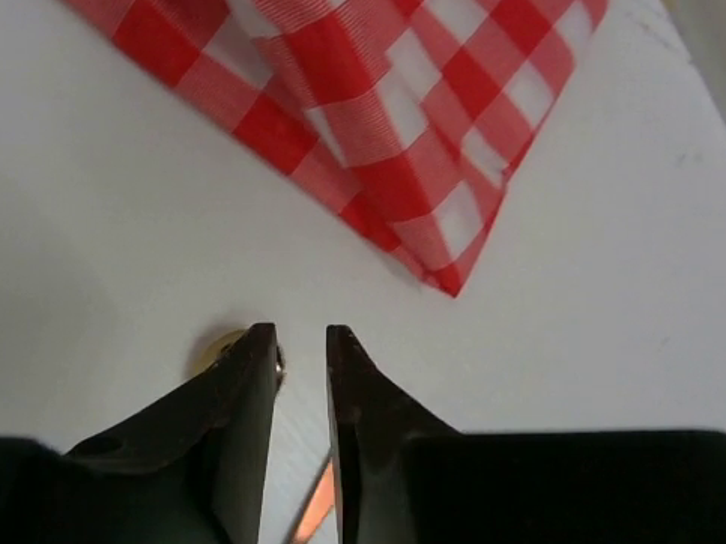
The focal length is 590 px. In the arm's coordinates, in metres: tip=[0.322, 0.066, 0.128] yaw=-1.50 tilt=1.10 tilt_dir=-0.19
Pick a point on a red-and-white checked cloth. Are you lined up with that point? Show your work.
Red-and-white checked cloth: at (366, 32)
Going straight down, the gripper lands at: (195, 348)
Error right in the picture ≈ 0.049 m
Error up in the picture ≈ 0.123 m
Picture right, in the arm's axes = (cos(yaw), sin(yaw)) = (cos(-1.50), sin(-1.50)) = (0.071, -0.997)
Picture up, in the arm's axes = (-sin(yaw), cos(yaw)) = (0.997, 0.071)
Move = error right * picture right + error up * picture up = 0.049 * (0.071, -0.997) + 0.123 * (0.997, 0.071) = (0.126, -0.040) m
New position = tip + move = (0.322, 0.066) + (0.126, -0.040) = (0.448, 0.026) m
Distance to move = sqrt(0.126^2 + (-0.040)^2) = 0.132 m
Lined up (within 0.02 m)? 0.132 >= 0.02, so no
